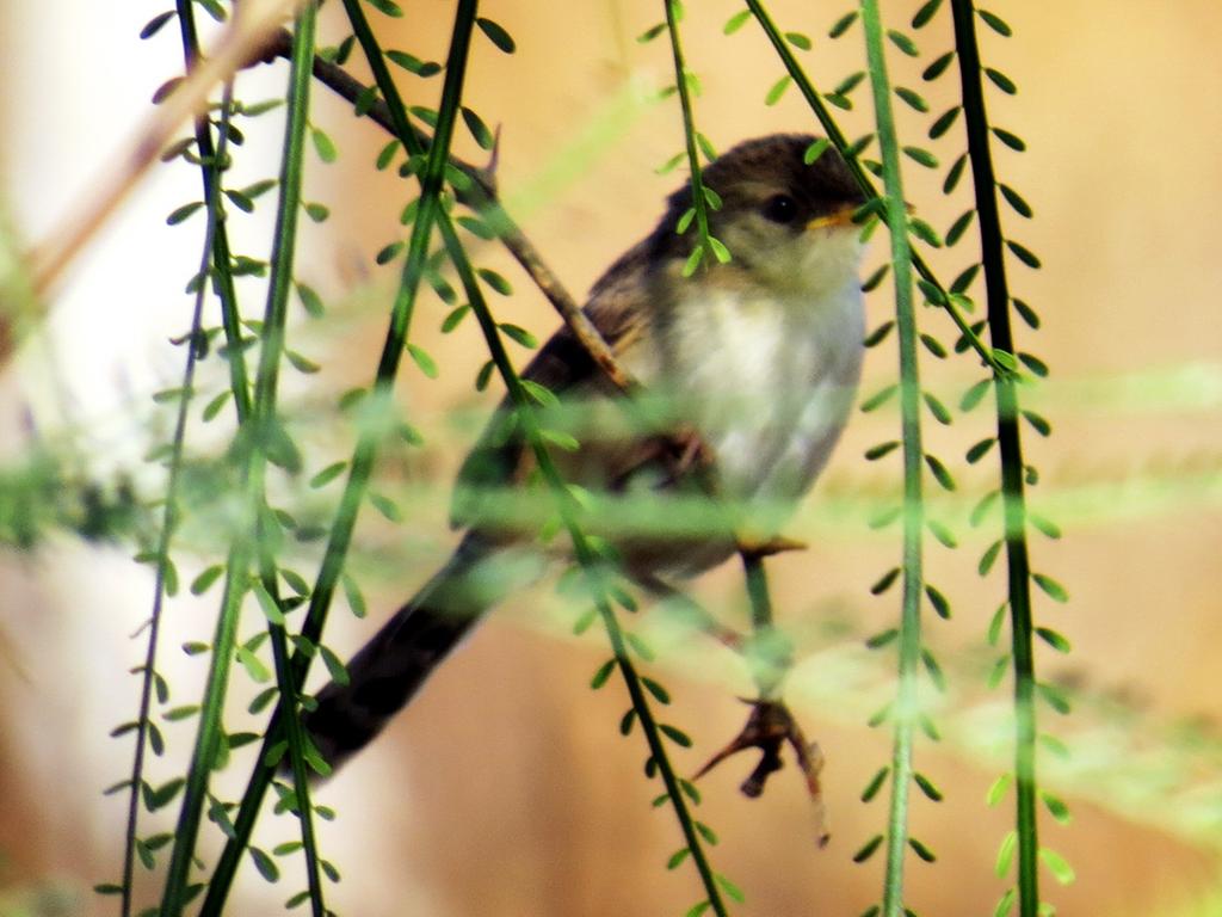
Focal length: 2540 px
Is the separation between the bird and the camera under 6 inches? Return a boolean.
false
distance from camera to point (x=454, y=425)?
7.2 inches
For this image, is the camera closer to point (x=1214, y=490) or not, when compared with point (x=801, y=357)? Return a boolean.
true
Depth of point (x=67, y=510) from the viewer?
7.1 inches
